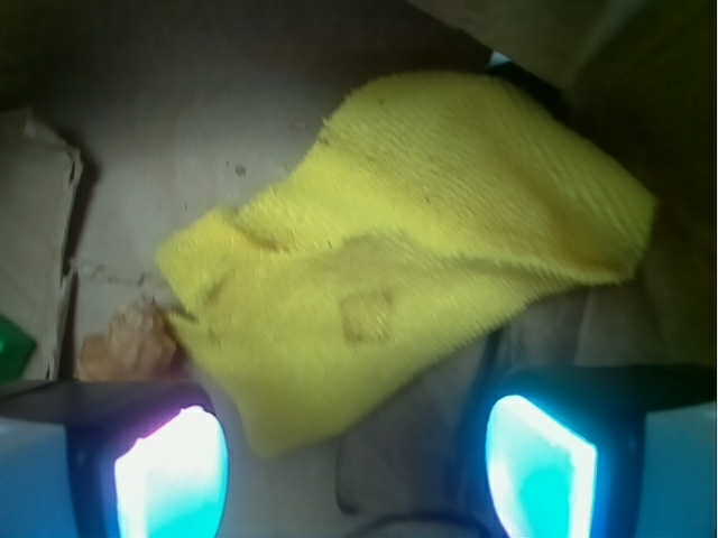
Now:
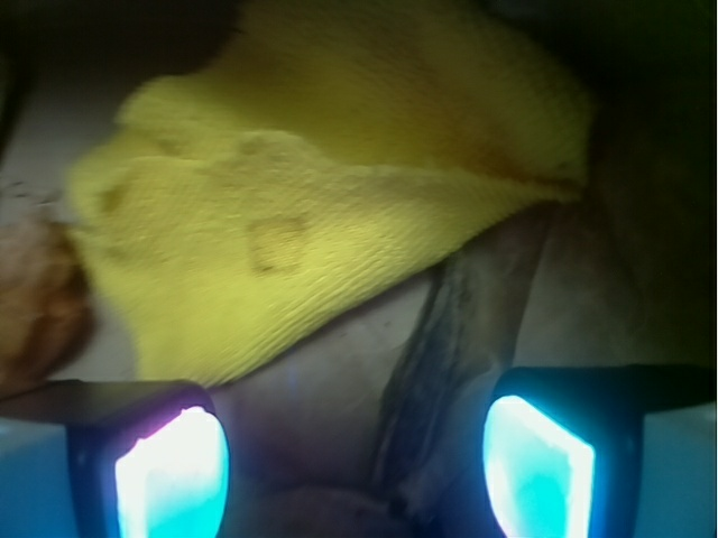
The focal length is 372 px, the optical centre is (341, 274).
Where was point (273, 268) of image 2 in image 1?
[364, 336]
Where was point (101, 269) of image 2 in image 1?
[200, 349]
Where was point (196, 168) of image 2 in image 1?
[293, 258]
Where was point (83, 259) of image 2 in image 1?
[183, 342]
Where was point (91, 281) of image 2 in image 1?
[190, 360]
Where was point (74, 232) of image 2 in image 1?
[174, 319]
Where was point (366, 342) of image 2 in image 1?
[439, 387]
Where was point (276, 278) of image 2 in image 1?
[368, 346]
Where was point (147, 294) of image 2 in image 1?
[245, 366]
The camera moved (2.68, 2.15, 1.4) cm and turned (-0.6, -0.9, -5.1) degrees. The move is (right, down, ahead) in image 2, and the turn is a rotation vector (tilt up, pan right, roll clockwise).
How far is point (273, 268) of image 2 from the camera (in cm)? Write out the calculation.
In image 1: (364, 336)
Lens distortion: small
Corrected for the turn = (364, 336) rotated by (0.6, 0.9, 5.1) degrees = (364, 334)
Parallax in x = 364 − 273 = 91 px
Pixels from centre = 364 − 341 = 23 px
Depth = (focal length × move right − pixels from centre × move ahead) ÷ parallax = (372 × 2.68 − 23 × 1.4) ÷ 91 = (996.96 − 32.2) ÷ 91 = 964.76 ÷ 91 = 10.6 cm
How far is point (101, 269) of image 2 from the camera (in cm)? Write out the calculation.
In image 1: (200, 349)
Lens distortion: too large to triangulate
Depth ≈ 11.4 cm
